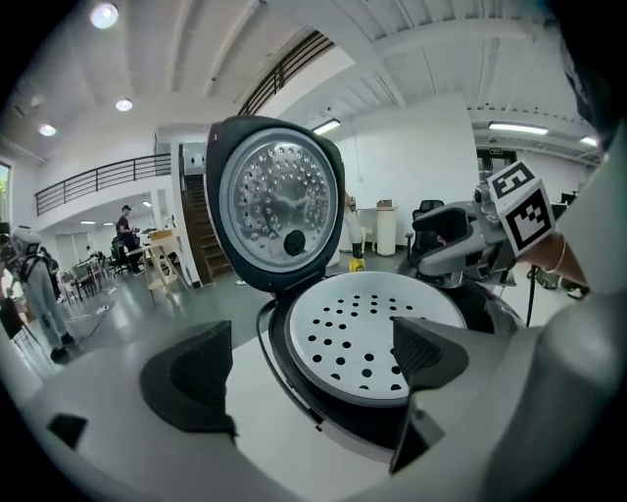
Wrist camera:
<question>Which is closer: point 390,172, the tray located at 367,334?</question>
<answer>The tray located at 367,334</answer>
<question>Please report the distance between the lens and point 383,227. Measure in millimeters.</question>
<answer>Roughly 2144 millimeters</answer>
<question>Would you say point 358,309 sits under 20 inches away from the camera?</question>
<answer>Yes</answer>
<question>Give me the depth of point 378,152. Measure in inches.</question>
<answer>Roughly 84.8 inches</answer>
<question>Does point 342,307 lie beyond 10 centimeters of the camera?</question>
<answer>Yes</answer>
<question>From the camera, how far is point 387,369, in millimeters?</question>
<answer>Roughly 133 millimeters</answer>
